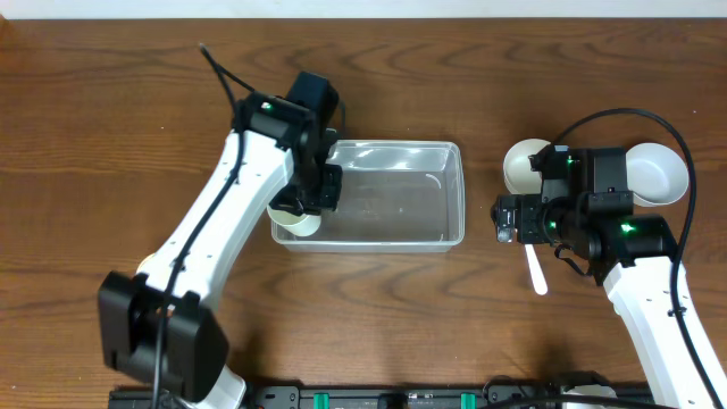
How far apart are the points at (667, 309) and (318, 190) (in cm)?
41.3
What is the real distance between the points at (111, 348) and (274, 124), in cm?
25.1
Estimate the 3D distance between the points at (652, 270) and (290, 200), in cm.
42.8
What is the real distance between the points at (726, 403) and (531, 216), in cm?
31.7
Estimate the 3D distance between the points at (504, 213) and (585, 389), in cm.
25.1
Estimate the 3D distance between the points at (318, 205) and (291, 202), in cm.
3.7
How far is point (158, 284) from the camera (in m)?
0.424
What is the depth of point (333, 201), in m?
0.684
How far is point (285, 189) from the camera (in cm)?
65.2
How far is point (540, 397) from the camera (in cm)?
72.6
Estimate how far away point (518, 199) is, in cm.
69.8
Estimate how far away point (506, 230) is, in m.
0.718
